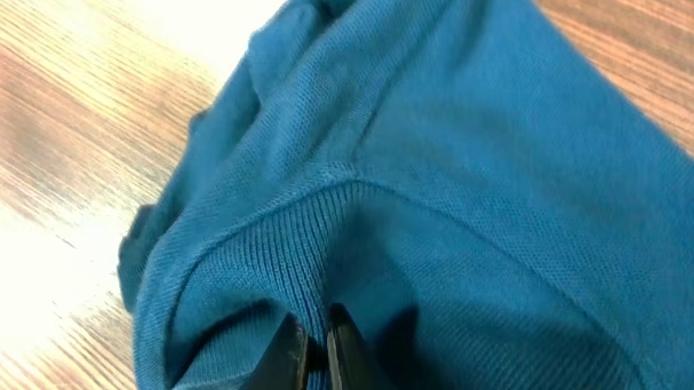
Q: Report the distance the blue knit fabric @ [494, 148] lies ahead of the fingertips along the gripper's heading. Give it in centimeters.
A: Roughly 7.0 cm ahead of the tips.
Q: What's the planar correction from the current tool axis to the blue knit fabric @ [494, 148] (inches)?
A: Go 2.7 in right and 0.9 in up.
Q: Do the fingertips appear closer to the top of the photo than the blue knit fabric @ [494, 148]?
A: No.
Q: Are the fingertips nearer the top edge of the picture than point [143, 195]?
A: No.
